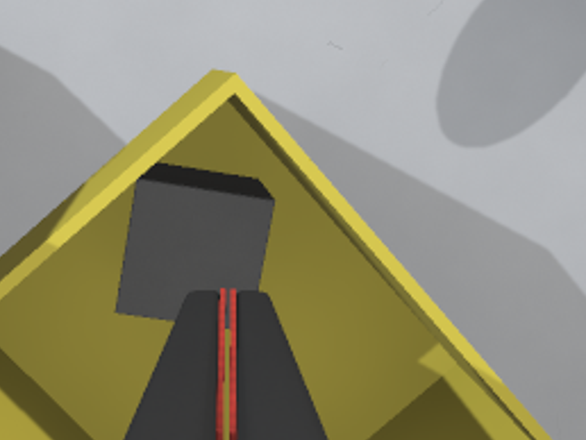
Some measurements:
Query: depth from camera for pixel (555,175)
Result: 10.3 inches
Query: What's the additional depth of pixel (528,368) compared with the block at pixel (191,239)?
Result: 2.9 inches
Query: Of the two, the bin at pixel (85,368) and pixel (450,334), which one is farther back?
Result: the bin at pixel (85,368)
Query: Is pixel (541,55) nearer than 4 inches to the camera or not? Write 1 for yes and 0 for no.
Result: 0
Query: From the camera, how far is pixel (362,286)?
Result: 10.1 inches
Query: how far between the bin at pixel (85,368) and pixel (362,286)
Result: 3.8 inches
